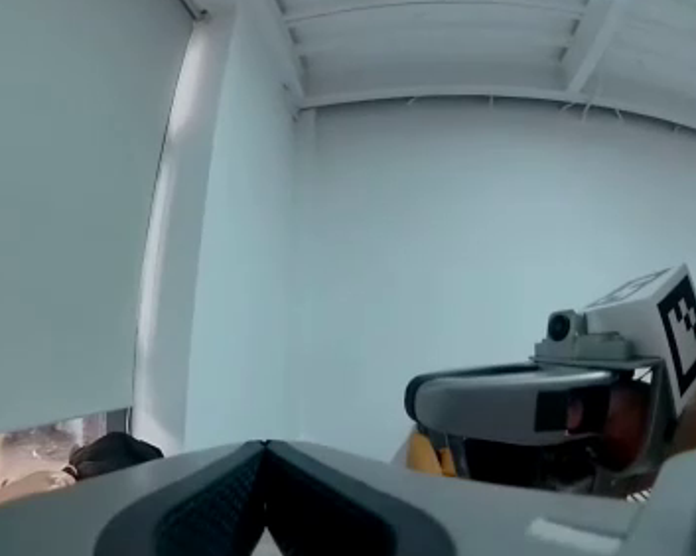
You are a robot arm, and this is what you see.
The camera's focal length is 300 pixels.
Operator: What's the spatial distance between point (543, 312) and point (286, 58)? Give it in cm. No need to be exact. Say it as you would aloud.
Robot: two hundred two centimetres
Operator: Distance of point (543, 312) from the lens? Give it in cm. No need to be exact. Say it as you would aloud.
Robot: one hundred sixty-three centimetres
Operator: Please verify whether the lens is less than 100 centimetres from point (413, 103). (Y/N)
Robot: N
